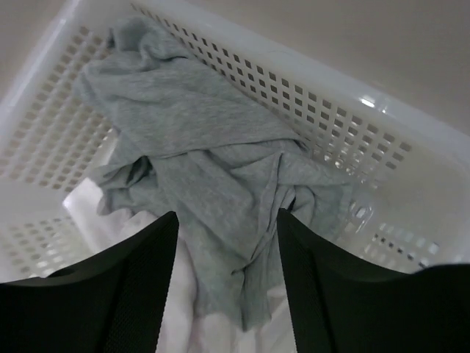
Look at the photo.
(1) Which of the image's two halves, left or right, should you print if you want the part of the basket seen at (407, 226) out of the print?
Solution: left
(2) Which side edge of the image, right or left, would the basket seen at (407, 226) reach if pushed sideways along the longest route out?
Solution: left
